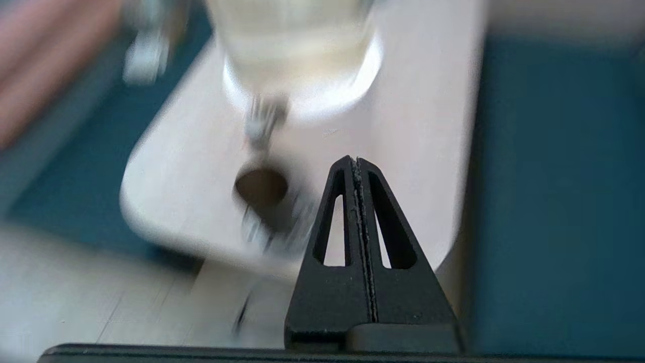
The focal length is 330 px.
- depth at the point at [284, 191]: 16.5 inches
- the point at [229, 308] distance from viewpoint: 46.7 inches
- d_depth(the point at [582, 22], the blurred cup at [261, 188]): 27.6 inches
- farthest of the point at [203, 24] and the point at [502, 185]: the point at [203, 24]
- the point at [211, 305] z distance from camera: 47.3 inches
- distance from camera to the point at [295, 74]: 14.5 inches
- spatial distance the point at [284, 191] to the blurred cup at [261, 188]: 1.3 inches
